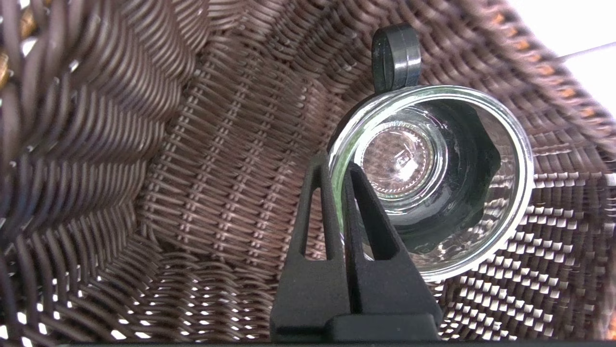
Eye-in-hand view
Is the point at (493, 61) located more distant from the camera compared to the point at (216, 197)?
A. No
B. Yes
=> A
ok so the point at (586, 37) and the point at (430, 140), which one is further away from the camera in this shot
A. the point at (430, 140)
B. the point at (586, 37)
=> A
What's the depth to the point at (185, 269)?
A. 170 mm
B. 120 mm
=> A
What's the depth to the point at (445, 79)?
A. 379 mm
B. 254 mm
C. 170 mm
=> C
